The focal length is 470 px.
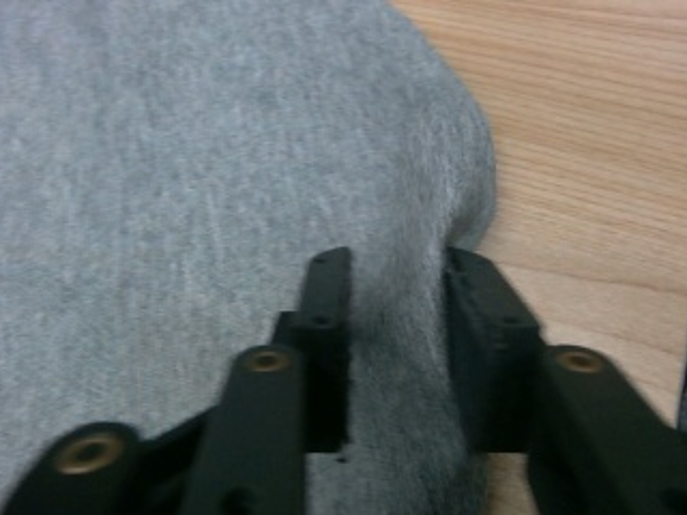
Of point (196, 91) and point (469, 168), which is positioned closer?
point (469, 168)

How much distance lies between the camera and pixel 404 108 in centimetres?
10.6

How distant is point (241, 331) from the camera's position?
0.094 metres

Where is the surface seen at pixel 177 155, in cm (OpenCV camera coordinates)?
(-4.0, -2.4, 11.2)

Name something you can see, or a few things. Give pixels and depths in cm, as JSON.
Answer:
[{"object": "grey beanie", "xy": [119, 162], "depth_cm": 13.0}]

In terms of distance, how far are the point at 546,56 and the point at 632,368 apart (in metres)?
0.087

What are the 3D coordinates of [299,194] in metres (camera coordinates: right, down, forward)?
(-0.010, -0.014, 0.106)

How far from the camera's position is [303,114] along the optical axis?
0.421 feet

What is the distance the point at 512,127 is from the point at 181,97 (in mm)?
93

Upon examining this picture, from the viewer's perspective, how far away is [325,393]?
73 mm

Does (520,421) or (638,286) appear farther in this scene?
(638,286)

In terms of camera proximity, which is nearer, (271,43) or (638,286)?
(638,286)

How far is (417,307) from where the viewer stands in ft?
0.287

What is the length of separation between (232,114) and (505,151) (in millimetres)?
74

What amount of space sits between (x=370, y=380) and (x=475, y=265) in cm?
2.9

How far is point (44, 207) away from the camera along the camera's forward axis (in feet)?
0.420

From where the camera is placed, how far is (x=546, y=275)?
11.3cm

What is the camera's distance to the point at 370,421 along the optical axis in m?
0.085
